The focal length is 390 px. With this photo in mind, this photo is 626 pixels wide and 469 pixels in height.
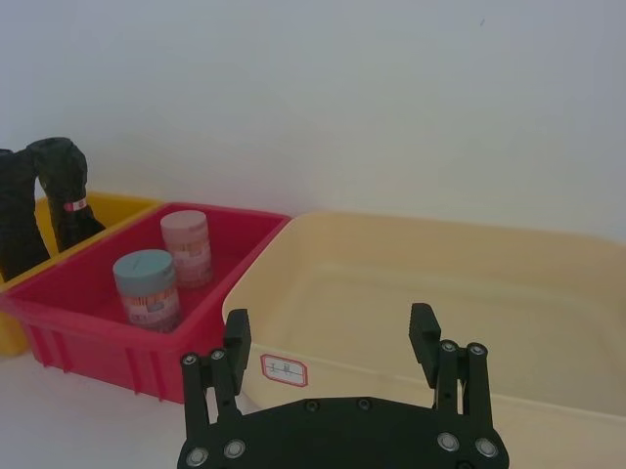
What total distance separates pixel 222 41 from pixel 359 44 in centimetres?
15.4

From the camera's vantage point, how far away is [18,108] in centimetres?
53.5

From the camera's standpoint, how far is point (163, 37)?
0.44m

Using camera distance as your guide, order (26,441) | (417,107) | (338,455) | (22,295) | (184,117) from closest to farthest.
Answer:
(338,455), (26,441), (22,295), (417,107), (184,117)

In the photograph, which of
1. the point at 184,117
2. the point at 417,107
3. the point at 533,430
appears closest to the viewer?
the point at 533,430

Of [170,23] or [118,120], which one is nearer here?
[170,23]

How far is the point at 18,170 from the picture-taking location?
0.36 meters

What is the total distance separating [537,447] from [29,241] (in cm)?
45.9

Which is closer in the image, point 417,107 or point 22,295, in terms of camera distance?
point 22,295

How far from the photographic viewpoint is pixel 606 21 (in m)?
0.33

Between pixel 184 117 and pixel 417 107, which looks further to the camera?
pixel 184 117

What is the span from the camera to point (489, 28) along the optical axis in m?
0.35

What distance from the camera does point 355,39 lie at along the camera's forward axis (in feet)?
1.27

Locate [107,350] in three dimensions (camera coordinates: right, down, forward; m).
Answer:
(-0.161, 0.090, 0.295)

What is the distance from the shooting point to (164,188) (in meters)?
0.52

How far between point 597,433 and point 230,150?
0.43 metres

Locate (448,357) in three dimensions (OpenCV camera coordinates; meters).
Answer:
(0.050, 0.046, 0.142)

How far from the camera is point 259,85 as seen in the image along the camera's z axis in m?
0.43

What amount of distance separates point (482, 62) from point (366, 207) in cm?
19.2

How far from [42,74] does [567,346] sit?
0.69 m

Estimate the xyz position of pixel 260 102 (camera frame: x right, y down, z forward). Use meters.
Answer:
(-0.062, -0.153, 0.442)

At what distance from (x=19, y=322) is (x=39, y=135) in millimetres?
328

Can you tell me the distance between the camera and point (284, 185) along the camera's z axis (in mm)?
476
